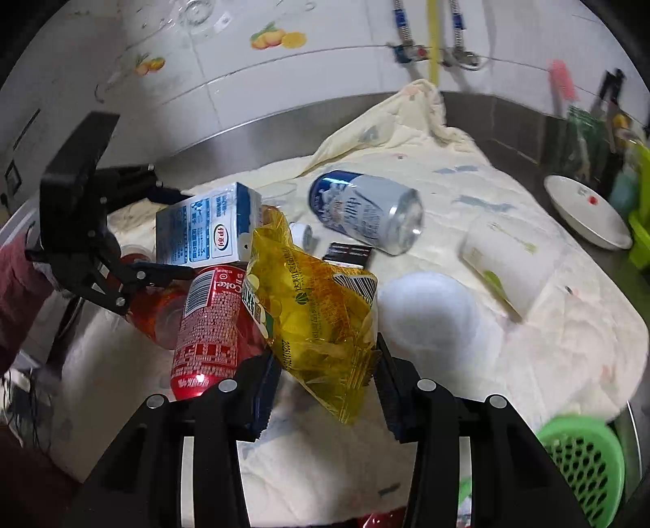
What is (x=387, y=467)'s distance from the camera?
0.119 metres

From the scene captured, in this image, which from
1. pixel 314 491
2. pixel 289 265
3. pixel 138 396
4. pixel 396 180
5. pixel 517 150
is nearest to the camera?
pixel 289 265

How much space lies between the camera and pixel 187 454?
139 millimetres

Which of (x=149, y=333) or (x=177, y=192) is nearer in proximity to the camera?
(x=149, y=333)

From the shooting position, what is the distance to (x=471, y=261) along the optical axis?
183mm

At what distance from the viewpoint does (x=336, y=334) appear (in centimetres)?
9.7

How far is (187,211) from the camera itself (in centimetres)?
19.2

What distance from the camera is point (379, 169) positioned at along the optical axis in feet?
1.216

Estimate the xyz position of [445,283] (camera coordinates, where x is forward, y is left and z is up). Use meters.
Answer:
(0.186, -0.098, -0.006)

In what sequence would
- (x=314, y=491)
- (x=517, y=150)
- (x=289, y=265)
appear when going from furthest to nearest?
(x=517, y=150)
(x=314, y=491)
(x=289, y=265)

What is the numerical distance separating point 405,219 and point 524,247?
0.105 metres

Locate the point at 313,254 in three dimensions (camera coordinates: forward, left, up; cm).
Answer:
(26.2, 1.1, 2.3)

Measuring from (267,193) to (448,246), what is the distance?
28.8 centimetres

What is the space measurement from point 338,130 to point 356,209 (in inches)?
10.60

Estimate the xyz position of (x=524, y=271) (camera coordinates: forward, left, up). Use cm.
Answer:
(13.2, -13.8, 0.3)

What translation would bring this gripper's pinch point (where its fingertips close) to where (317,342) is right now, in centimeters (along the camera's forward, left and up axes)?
(-3.2, 0.4, 1.1)

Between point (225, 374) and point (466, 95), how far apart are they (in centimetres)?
65.3

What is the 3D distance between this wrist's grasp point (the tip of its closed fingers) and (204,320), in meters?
0.080

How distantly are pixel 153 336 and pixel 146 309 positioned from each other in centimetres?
2.4

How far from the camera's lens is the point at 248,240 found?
190 millimetres

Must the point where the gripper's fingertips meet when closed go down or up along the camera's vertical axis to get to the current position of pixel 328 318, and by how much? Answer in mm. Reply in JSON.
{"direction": "up", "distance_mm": 20}

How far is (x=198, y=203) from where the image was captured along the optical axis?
189mm

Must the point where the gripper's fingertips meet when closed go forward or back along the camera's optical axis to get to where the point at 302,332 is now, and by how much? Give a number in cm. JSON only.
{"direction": "back", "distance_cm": 3.3}

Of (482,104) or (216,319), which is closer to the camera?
(216,319)

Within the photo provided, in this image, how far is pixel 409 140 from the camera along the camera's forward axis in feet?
1.369

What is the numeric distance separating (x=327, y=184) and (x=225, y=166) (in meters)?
0.292

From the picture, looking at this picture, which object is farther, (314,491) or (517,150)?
(517,150)
